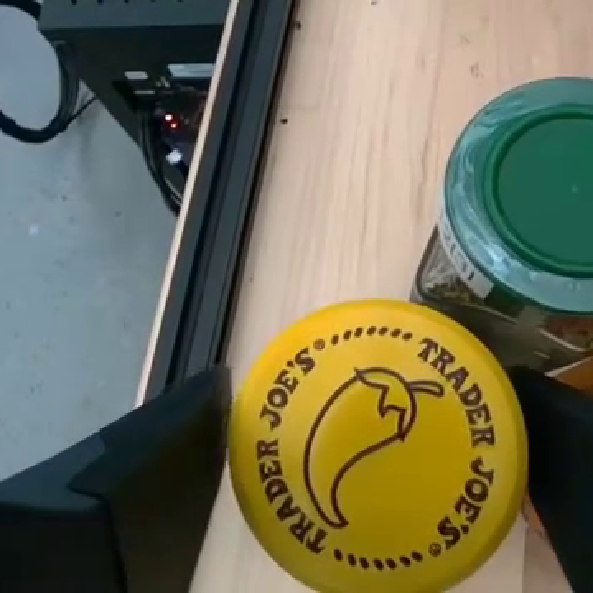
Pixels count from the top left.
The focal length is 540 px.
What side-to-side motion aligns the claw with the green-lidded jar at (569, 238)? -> 3.1 cm right
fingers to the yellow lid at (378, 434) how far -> 2.8 cm
